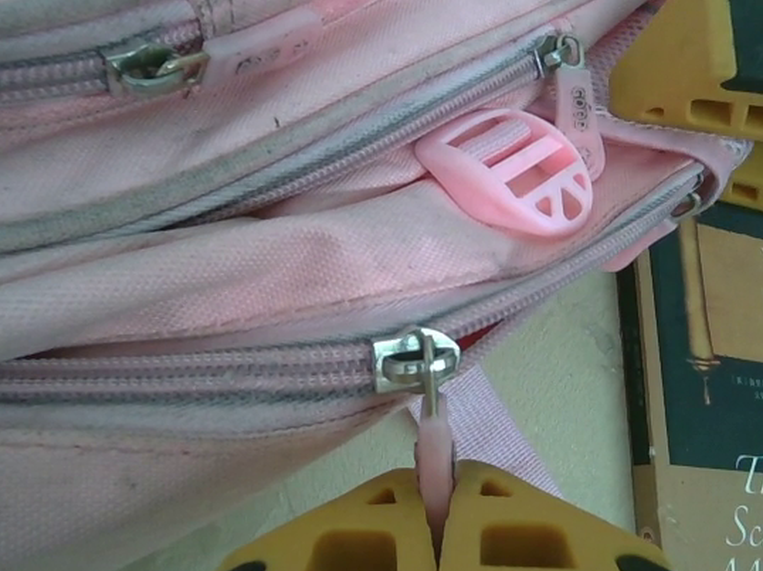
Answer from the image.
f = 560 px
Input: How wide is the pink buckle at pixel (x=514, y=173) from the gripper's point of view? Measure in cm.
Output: 3.3 cm
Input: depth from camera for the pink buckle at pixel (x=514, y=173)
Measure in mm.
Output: 118 mm
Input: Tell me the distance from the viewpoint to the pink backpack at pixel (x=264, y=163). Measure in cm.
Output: 9.9 cm
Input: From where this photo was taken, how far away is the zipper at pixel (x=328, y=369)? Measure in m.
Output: 0.094 m
